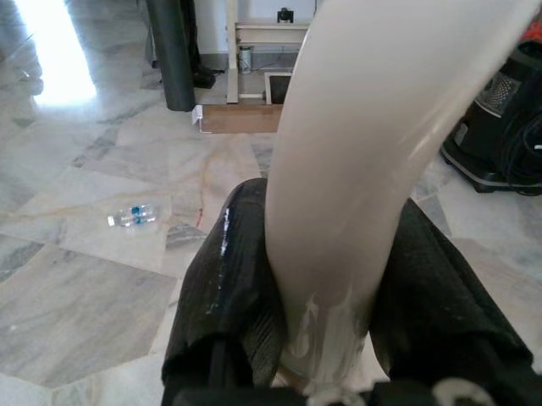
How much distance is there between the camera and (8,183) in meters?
1.096

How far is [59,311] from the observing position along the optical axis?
31.92 inches

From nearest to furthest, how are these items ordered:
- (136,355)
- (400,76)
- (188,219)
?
(400,76) → (136,355) → (188,219)

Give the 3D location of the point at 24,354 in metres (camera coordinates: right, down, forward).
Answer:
(-0.541, 0.344, 0.743)

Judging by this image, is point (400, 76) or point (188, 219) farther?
point (188, 219)

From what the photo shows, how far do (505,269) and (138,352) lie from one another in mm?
957

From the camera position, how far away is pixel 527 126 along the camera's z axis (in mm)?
988

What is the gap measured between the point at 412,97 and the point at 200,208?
39.30 inches

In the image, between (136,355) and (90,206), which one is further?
(90,206)

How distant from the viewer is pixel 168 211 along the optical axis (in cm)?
103.5

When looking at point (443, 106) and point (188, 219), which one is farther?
point (188, 219)

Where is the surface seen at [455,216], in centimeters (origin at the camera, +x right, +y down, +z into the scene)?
(57.2, 6.0, 106.9)

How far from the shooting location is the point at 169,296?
0.843 m

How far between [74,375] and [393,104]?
0.868 m

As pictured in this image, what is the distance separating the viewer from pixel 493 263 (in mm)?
942

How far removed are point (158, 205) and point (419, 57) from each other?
1.044 m

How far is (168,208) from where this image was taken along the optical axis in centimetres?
104.4

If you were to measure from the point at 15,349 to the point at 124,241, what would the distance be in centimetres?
32.9

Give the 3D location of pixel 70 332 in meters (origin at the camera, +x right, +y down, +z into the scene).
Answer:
(-0.462, 0.311, 0.778)

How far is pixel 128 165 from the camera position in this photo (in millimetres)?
1182

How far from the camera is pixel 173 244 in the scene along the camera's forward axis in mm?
948

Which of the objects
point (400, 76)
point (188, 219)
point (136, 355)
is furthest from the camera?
point (188, 219)

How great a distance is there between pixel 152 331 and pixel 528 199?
1.226 m
